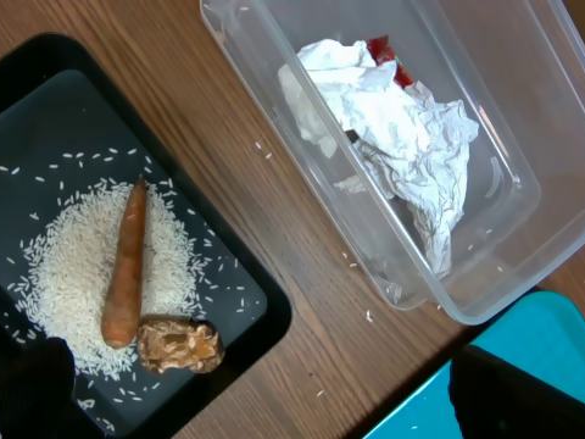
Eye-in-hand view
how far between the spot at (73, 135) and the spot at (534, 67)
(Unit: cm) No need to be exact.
Approximately 36 centimetres.
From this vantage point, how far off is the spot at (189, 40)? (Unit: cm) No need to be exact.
Approximately 31 centimetres.
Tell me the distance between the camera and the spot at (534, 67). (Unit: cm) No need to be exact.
Approximately 32 centimetres.
